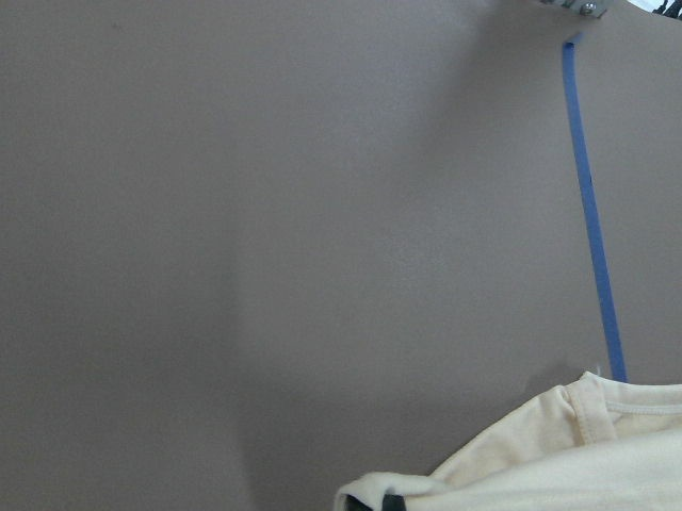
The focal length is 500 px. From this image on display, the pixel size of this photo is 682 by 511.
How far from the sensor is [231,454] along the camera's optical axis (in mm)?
206

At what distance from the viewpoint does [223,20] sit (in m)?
0.270

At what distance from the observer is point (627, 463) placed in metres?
0.238

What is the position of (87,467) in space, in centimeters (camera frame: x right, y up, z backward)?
(-9.8, -8.1, -19.0)

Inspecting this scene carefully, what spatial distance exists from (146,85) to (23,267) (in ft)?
0.343

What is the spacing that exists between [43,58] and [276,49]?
0.115 m

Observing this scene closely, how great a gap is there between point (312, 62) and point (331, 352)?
16.2 cm

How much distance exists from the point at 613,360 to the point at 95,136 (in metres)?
0.291

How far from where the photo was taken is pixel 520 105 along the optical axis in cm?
31.3

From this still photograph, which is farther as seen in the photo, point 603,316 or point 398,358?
point 603,316

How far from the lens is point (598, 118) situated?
1.082ft

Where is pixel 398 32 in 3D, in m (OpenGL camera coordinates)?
(0.034, 0.138, -0.303)

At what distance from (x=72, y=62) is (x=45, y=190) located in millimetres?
68

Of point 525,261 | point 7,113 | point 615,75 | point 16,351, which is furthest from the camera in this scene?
point 615,75

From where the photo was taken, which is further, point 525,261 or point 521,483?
point 525,261

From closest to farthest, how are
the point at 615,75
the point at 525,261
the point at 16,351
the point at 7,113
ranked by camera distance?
the point at 16,351
the point at 7,113
the point at 525,261
the point at 615,75

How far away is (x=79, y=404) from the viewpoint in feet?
0.643

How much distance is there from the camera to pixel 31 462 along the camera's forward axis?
18.6 cm

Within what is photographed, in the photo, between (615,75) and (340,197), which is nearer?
(340,197)

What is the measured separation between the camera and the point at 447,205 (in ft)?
0.900

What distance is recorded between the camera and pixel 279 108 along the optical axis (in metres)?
0.263

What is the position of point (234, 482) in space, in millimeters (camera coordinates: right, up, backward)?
(-44, -92, -203)

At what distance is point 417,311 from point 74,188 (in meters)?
0.170
